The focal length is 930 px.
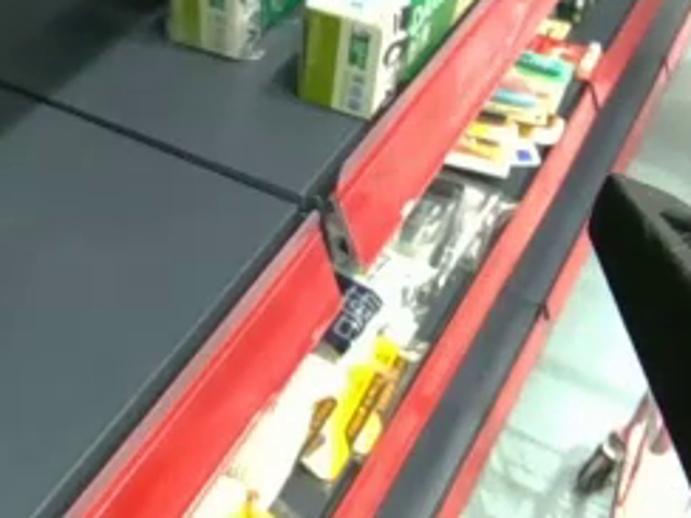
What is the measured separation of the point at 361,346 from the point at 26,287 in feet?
1.538

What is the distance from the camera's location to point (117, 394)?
30.8 centimetres

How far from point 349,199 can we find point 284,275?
0.057m

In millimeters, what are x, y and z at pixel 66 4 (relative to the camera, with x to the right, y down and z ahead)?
(-153, -141, 494)

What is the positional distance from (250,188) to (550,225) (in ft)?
4.048

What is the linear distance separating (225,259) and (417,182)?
0.421 feet

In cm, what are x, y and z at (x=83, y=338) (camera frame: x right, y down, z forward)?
(-9.3, 2.9, 32.3)

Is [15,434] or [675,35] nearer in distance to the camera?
[15,434]

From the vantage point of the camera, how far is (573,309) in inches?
64.79

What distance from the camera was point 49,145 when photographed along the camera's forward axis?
402 millimetres

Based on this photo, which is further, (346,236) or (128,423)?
(346,236)

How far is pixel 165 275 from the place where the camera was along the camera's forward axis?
0.349 m

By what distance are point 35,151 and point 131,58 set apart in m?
0.084

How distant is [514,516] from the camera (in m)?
1.371

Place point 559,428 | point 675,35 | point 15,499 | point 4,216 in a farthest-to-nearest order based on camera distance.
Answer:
point 675,35 → point 559,428 → point 4,216 → point 15,499

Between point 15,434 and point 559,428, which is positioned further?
point 559,428

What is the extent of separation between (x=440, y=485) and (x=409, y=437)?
0.388 meters

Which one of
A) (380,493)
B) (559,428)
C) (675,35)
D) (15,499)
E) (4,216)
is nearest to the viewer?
(15,499)

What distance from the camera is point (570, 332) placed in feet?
5.297

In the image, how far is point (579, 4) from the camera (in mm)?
1372

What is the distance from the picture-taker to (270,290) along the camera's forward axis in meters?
0.358

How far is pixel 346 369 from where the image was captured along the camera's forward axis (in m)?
0.776

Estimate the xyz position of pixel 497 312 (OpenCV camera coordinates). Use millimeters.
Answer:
(213, 79, 1430)
